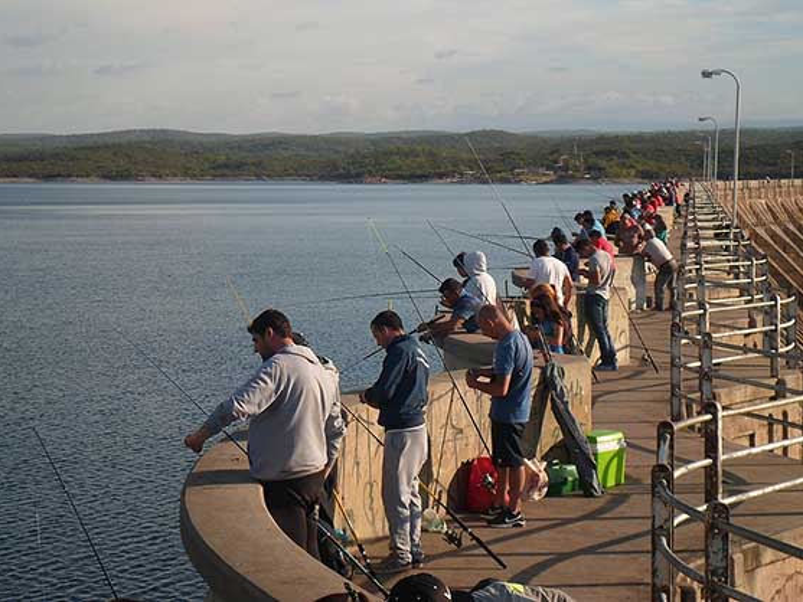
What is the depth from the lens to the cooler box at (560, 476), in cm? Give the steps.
Edges: (557, 460), (557, 496)
Real size across the view ≈ 27.2 cm
Size in pixels = 496 − 460 = 36 px
Focal length ≈ 1230 px
Distance = focal length × real size / size in pixels = 1230 × 27.2 / 36 = 929.3 cm
